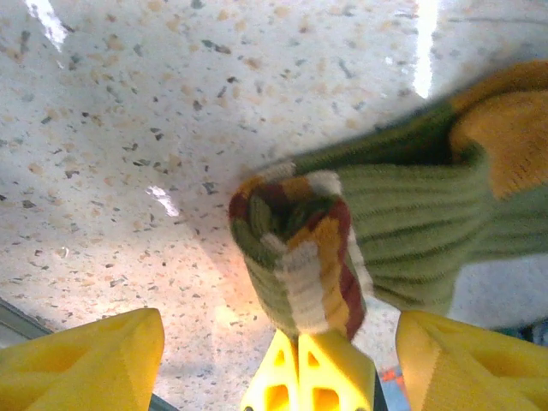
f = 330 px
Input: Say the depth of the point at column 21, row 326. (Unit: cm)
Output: That's 13.4 cm.
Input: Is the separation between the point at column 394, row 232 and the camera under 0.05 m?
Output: No.
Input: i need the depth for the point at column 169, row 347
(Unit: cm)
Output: The camera is 16.8 cm from the point at column 169, row 347.
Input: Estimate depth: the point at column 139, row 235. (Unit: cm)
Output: About 11.4 cm from the camera.
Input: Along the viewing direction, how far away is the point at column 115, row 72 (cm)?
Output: Roughly 7.9 cm.
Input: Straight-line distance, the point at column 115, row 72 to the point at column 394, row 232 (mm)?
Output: Best guess: 102 mm.
